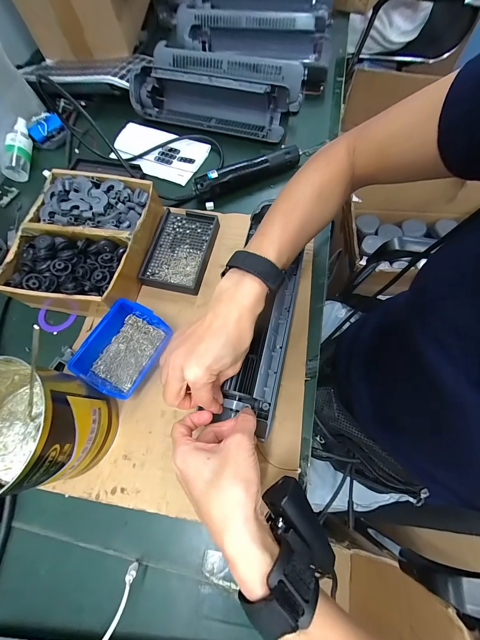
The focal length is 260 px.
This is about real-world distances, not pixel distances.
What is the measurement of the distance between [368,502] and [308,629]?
0.36 metres

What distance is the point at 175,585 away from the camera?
0.913ft

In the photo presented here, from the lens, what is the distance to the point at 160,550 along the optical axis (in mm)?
291

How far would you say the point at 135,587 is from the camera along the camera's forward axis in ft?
0.91

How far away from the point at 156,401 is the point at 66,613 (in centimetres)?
22.6

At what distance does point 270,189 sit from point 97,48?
592 mm

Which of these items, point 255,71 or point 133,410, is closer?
point 133,410

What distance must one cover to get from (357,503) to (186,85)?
845 millimetres

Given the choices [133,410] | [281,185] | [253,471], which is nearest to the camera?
[253,471]

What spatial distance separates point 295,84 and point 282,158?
27.6 centimetres

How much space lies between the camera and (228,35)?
0.57 metres

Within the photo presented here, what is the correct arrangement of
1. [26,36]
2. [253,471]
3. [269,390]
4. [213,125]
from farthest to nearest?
[26,36] → [213,125] → [269,390] → [253,471]

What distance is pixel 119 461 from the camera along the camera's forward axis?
12.57 inches

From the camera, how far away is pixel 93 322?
39.1 centimetres

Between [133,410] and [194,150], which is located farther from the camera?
[194,150]

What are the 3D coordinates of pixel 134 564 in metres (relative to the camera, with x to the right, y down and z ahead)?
(-0.109, 0.254, 0.273)

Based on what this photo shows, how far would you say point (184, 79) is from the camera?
49.0 centimetres

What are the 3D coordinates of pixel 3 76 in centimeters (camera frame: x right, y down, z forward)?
(-44.3, -45.6, 49.1)

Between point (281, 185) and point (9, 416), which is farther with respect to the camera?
point (281, 185)

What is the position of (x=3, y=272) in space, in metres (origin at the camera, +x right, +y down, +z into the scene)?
(-0.321, -0.064, 0.356)

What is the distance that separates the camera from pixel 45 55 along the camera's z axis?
0.65 m

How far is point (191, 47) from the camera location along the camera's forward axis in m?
0.54

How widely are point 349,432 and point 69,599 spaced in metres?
0.37
